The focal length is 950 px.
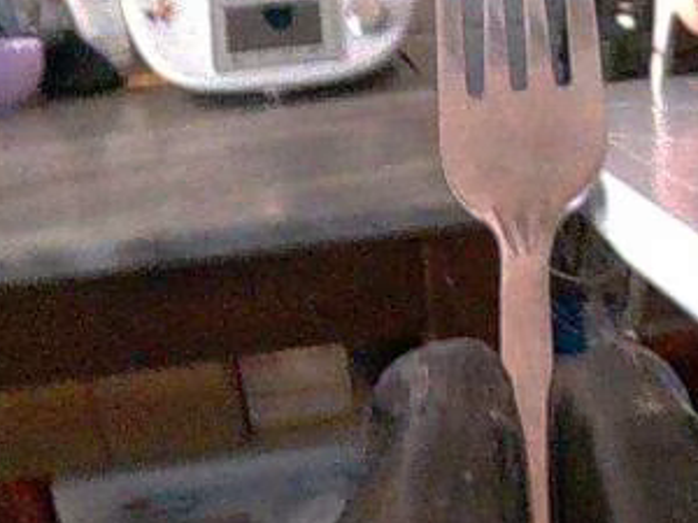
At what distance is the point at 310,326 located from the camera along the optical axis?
1.948 ft

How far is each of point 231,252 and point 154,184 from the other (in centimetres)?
13.4

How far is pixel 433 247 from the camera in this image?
1.885ft

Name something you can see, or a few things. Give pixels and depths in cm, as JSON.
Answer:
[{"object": "silver fork", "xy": [508, 94], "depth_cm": 12.6}]

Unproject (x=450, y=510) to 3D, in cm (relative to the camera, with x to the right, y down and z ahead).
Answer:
(0.7, 1.8, 6.8)

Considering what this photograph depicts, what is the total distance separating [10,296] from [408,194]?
0.790ft

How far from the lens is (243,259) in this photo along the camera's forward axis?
21.92 inches

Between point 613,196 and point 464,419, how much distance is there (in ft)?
1.666

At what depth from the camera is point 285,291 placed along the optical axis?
1.902 feet

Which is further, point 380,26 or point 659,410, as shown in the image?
point 380,26

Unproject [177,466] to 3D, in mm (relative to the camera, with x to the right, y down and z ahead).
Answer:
(-201, 243, 1117)

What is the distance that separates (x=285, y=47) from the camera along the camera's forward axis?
0.899 metres

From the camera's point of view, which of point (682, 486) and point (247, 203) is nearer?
point (682, 486)

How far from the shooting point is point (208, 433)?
1117 millimetres

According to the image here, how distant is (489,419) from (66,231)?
0.521 metres

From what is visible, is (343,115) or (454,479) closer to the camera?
(454,479)

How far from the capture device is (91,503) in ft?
3.626

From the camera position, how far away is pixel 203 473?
1.113 metres
